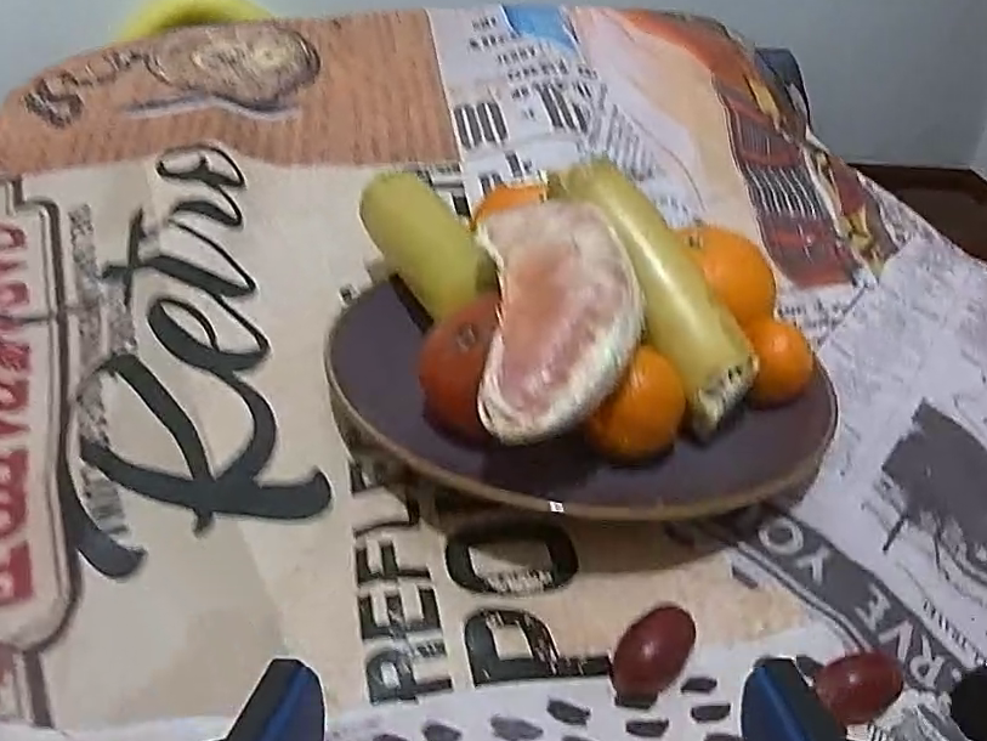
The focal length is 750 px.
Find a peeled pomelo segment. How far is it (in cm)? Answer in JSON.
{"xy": [563, 334], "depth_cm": 21.1}
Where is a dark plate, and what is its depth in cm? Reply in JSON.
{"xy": [633, 479], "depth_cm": 24.2}
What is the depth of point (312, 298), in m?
0.322
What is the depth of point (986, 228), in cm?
176.3
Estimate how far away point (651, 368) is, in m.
0.235
